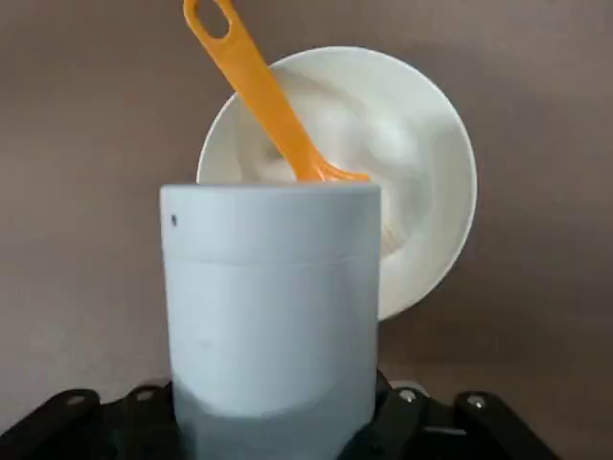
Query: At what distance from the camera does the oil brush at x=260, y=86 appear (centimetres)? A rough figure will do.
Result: 16 cm
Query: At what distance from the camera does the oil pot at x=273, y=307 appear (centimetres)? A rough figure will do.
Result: 8 cm
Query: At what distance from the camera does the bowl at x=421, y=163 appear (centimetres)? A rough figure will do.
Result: 17 cm
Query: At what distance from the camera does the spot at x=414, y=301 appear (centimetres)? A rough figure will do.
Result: 15 cm
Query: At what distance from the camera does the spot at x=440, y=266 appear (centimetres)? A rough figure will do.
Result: 15 cm
